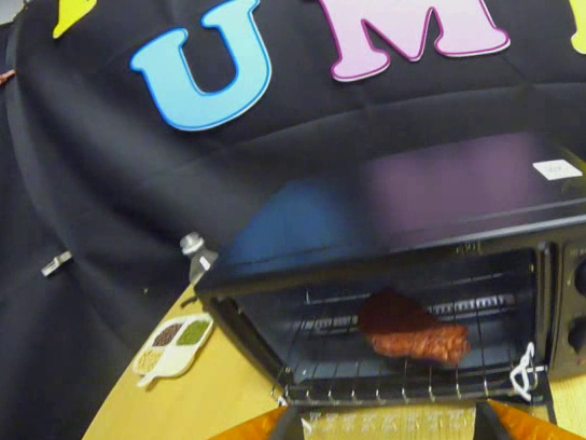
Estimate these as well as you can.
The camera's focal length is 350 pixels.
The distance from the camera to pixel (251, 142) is 29.4 inches.
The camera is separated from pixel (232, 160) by 30.5 inches.
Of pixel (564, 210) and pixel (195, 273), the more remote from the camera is pixel (195, 273).
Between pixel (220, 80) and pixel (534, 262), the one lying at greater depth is pixel (220, 80).
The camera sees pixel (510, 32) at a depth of 19.5 inches.
